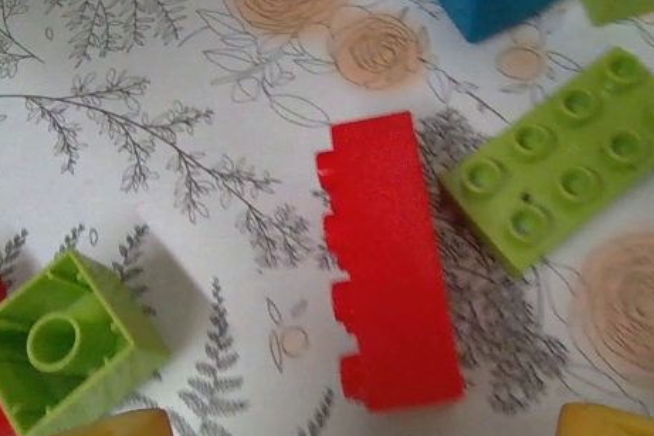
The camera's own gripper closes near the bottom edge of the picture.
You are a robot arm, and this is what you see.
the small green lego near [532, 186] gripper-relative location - 4.3 centimetres right, 2.1 centimetres up and 6.0 centimetres forward
